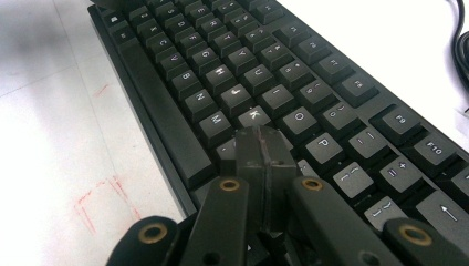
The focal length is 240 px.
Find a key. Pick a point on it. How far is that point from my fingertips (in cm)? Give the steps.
Where the fingertips would meet: at (253, 146), depth ≈ 11.2 cm
Key: at (323, 152), depth ≈ 11.6 cm
Ahead = object depth − fingertip depth = 11.6 − 11.2 = 0.4 cm
Right of the fingertips ≈ 3.4 cm
Down from the fingertips ≈ 0.3 cm
Distance = √(ahead² + right² + down²) = √(0.4² + 3.4² + 0.3²) = 3.4 cm
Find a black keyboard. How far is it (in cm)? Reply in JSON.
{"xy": [227, 68], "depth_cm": 14.8}
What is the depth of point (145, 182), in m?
0.138
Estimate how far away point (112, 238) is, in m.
0.125
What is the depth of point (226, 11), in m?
0.174
